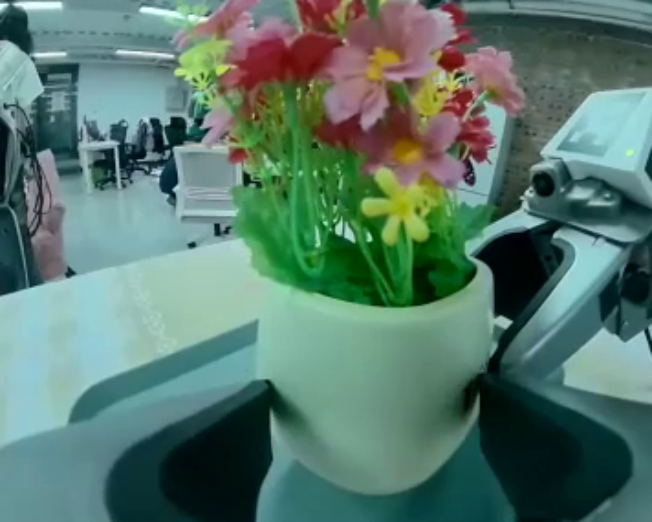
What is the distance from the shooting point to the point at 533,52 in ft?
5.539

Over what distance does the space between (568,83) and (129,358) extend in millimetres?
3120

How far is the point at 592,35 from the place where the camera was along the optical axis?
1.263m

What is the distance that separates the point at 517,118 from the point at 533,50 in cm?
68.8

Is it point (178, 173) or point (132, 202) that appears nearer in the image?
point (178, 173)

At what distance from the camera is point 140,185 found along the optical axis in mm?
4053

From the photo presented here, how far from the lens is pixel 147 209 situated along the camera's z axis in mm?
3057

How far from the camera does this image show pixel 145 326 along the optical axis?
0.860ft

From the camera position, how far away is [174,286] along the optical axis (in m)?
0.333

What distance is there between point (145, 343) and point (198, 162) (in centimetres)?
173.5

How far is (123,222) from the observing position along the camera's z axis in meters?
2.652

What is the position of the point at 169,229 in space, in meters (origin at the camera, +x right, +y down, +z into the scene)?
(-1.528, -0.289, 2.563)

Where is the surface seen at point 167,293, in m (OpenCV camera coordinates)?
(-0.191, 0.040, 0.317)

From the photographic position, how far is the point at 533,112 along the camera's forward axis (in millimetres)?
1898

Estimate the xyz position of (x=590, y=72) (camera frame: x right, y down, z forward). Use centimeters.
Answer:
(222.0, -165.5, 140.5)

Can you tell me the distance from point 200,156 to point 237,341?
174.8 centimetres

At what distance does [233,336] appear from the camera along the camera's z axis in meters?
0.249

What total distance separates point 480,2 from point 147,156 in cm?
591.7

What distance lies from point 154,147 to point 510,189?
6.017 metres
